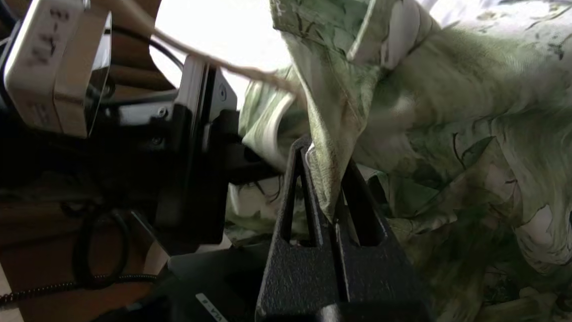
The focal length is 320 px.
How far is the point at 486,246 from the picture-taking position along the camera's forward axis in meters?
0.332

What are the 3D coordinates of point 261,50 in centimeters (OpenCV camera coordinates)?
(-4.0, -17.8, 52.1)

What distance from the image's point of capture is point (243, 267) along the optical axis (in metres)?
0.342

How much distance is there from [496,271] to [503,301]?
0.032 metres

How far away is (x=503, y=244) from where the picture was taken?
0.325 metres

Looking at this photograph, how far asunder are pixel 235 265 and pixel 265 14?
38.4 cm

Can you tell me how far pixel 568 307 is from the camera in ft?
0.993

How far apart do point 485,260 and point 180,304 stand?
0.308 metres

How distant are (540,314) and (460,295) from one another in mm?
73

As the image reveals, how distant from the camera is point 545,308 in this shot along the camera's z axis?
1.034 ft

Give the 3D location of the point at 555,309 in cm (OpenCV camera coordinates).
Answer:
(26.7, 14.7, 31.1)

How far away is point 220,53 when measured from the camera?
0.573m

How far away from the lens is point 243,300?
29.8cm

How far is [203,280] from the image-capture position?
0.300 m
